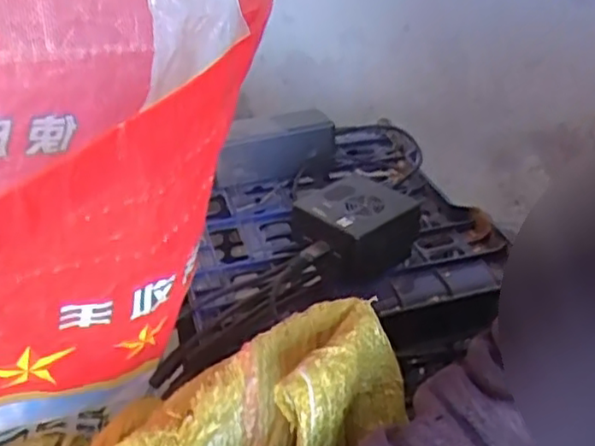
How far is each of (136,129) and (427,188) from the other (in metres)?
0.45

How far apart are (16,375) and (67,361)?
2.7 cm

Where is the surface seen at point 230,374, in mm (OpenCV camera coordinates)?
(-35, 80, 344)

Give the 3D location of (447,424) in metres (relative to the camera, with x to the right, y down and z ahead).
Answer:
(0.063, 0.084, 0.278)

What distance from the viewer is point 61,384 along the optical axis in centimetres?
37.7

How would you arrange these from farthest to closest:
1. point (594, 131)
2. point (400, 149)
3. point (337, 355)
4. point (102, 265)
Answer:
point (594, 131) → point (400, 149) → point (337, 355) → point (102, 265)

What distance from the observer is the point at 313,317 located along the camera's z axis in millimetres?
379

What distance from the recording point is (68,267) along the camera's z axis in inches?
11.46

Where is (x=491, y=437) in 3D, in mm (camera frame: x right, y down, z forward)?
(79, 88, 272)

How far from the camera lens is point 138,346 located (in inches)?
15.14

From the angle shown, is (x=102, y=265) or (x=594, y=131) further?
(x=594, y=131)

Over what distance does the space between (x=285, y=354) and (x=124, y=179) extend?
14.7 centimetres

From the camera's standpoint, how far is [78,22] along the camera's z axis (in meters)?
0.35

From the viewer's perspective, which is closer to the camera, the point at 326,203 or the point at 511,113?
the point at 326,203

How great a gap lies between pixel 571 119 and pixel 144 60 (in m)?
0.64

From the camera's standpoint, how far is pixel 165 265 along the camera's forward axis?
337 millimetres

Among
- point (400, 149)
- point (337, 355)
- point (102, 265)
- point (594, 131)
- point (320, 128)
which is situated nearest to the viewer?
point (102, 265)

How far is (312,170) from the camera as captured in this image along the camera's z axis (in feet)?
2.17

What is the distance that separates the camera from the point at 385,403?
14.08 inches

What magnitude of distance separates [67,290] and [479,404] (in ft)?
0.63

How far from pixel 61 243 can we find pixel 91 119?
6.16 inches

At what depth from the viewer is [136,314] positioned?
1.165 feet

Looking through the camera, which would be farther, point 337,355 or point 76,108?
point 76,108
